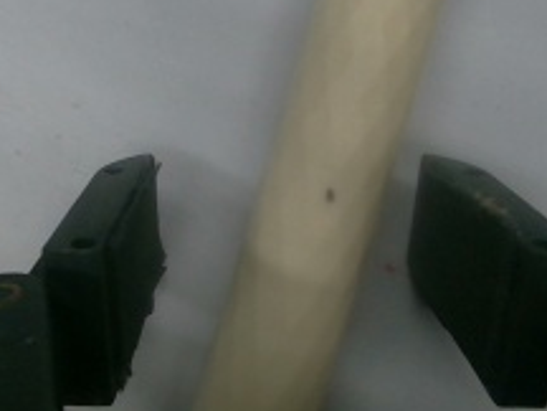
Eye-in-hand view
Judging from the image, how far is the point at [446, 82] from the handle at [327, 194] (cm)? 4.1 centimetres.
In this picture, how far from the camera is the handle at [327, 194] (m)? 0.098 metres.
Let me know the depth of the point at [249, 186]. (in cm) 11.3 centimetres.
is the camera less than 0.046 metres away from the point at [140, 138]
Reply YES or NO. NO.
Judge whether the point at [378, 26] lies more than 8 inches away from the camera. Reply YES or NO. NO.
